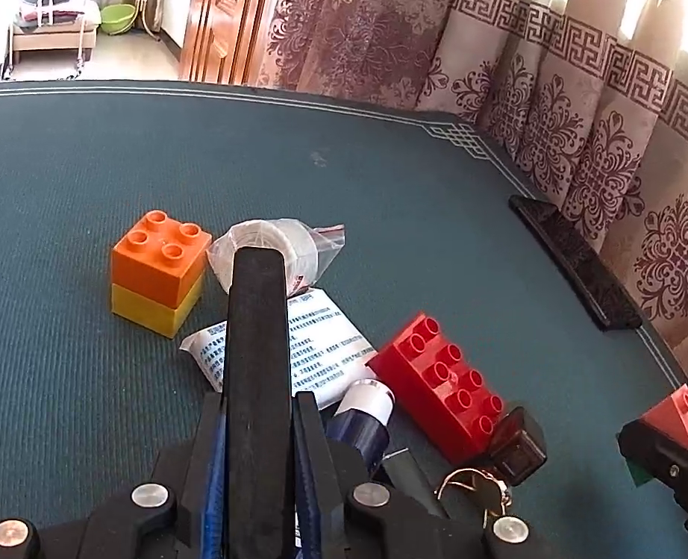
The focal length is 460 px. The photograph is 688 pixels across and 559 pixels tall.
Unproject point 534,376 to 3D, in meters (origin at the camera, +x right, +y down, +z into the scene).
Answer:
(0.119, 0.057, 0.261)

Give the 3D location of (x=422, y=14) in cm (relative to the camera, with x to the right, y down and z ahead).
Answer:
(10.9, -31.6, 48.4)

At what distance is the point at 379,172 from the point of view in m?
0.38

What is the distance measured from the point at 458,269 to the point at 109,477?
252 mm

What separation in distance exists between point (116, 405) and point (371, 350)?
113 millimetres

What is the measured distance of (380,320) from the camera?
0.812 feet

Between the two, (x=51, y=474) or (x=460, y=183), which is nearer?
(x=51, y=474)

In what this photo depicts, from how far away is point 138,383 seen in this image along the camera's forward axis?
168 millimetres

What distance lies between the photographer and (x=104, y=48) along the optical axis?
2928 mm

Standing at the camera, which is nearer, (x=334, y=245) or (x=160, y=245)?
(x=160, y=245)

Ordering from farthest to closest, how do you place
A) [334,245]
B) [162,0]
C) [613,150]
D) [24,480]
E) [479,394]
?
[162,0], [613,150], [334,245], [479,394], [24,480]

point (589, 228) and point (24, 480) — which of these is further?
point (589, 228)

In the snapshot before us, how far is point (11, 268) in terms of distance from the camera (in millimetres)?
180

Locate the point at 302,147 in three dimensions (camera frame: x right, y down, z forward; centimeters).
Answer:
(-3.2, -10.9, 36.7)

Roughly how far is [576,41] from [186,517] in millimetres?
515

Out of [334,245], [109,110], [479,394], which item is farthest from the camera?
[109,110]

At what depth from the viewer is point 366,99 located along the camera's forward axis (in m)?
0.53

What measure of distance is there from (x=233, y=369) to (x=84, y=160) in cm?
22.8

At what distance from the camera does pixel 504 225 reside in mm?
397

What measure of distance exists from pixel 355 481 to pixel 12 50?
342.9 cm

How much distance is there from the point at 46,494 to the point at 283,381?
96 millimetres

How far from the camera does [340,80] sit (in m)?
0.49

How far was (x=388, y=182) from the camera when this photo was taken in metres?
0.37
